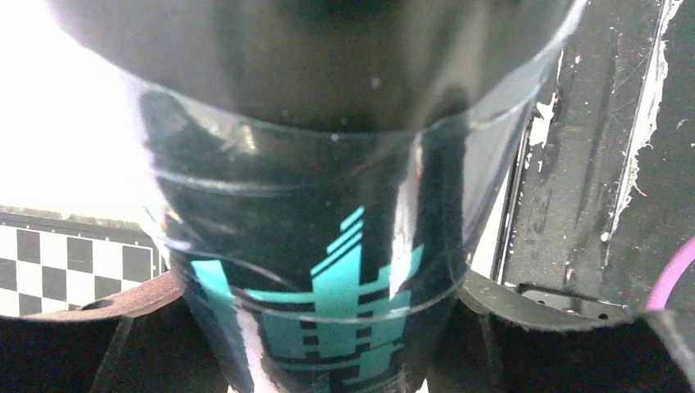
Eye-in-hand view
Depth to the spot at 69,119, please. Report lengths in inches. 14.4 inches
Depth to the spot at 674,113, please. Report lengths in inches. 8.9 inches
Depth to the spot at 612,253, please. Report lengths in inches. 9.6 inches
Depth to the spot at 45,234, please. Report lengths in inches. 14.3 inches
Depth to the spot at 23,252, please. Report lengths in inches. 14.7 inches
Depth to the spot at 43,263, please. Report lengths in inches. 14.5 inches
